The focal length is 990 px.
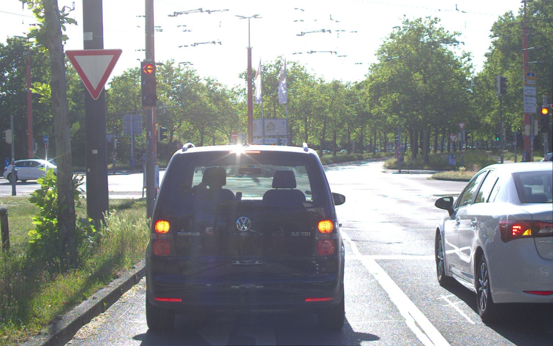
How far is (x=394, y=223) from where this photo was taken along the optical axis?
76.2ft

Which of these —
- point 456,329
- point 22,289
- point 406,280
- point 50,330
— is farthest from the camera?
point 406,280

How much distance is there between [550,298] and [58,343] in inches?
156

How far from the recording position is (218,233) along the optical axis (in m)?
8.01

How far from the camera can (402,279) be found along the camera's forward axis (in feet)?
40.7

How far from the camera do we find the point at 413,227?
2222 centimetres

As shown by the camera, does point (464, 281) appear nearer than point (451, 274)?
Yes

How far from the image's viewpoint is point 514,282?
8.36 meters

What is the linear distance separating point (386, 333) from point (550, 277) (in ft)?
4.92

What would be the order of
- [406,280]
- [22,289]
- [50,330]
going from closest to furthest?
[50,330]
[22,289]
[406,280]

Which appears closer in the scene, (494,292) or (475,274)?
(494,292)

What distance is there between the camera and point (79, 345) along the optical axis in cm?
799

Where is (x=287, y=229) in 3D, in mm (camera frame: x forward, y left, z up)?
(8014, -106, -480)

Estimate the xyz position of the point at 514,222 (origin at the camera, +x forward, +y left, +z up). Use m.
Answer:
(8.41, -2.04, -0.45)

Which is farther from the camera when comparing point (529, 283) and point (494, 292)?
point (494, 292)

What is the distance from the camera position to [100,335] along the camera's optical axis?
8.47 m

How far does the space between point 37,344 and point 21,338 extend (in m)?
0.17

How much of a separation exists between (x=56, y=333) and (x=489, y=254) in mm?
4093

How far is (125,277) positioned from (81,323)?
119 inches

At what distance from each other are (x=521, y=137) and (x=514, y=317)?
236 ft

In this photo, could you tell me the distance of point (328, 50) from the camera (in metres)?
36.6

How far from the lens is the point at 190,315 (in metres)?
8.50

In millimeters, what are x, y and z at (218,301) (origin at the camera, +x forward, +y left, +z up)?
(8017, 455, -1065)
